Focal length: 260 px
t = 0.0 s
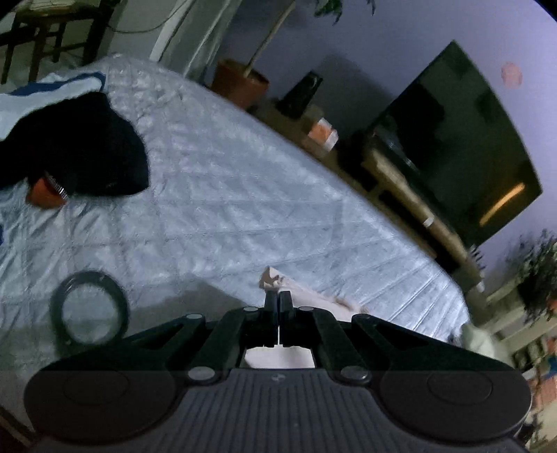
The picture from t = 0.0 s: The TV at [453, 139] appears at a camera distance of 38.0 inches.
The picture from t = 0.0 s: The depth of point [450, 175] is 42.9 inches.
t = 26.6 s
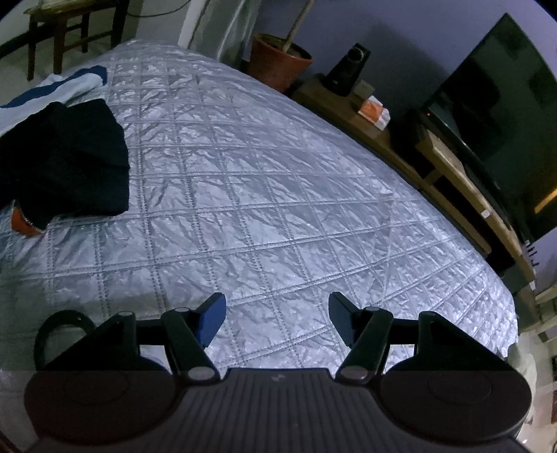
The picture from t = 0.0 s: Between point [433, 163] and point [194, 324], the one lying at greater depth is point [433, 163].
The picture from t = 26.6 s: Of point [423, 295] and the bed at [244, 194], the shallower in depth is the bed at [244, 194].
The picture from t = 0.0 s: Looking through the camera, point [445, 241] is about 45.5 inches away.
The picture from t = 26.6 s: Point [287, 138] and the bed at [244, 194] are 5.9 inches apart.
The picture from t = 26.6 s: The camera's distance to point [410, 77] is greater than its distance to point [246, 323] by 28.9 inches.
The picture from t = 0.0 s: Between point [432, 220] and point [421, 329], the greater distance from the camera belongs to point [432, 220].
